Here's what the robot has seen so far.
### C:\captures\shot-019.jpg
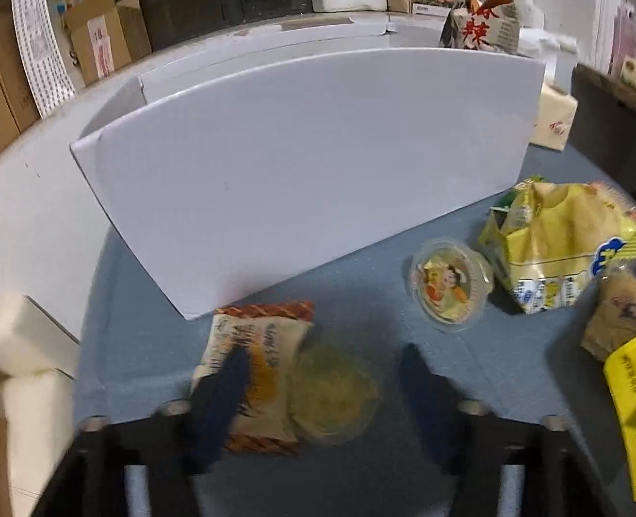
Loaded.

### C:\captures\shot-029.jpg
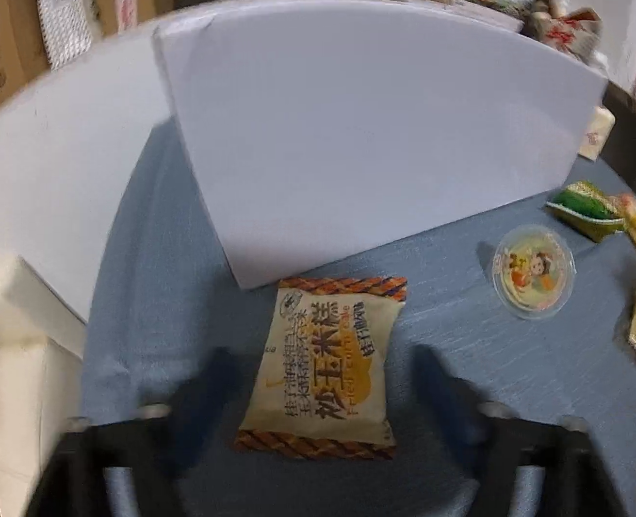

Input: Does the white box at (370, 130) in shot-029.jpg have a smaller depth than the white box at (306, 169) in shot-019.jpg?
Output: Yes.
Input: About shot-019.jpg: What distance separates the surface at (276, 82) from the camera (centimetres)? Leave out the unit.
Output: 9.5
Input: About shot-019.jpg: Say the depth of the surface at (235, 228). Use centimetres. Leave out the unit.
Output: 13.4
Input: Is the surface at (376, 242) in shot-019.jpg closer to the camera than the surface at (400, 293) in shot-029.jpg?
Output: No.
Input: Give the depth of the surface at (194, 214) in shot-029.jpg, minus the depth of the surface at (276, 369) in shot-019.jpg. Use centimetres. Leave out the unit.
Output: 5.8
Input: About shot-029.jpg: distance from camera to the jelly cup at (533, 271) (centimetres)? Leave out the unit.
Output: 11.8
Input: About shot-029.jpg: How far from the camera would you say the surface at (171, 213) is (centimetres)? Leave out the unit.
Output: 18.3
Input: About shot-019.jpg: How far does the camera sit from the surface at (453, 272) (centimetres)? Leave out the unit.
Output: 13.5
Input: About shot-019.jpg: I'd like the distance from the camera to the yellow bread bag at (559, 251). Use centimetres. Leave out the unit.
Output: 10.9
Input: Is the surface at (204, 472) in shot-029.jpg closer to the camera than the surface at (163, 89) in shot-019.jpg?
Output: Yes.
